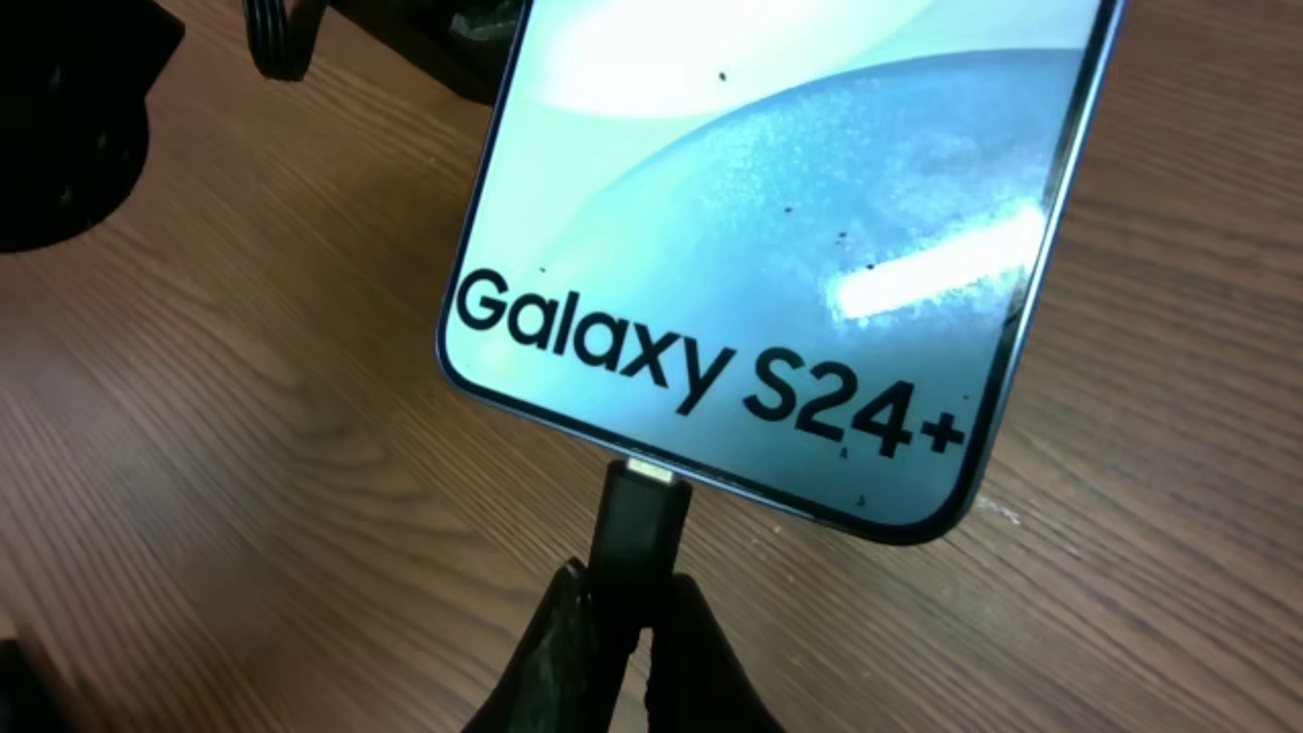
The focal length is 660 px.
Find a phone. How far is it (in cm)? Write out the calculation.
Location: (776, 172)
Opposite edges: (496, 120), (1038, 283)
Apparent span = sqrt((1038 - 496)**2 + (283 - 120)**2) = 566 px
Real span ~ 7.3 cm
Depth = focal length * real span / apparent span = 660 * 7.3 / 566 = 8.5 cm
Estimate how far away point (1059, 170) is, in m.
0.074
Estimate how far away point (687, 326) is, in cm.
8.5
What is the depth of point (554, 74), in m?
0.092
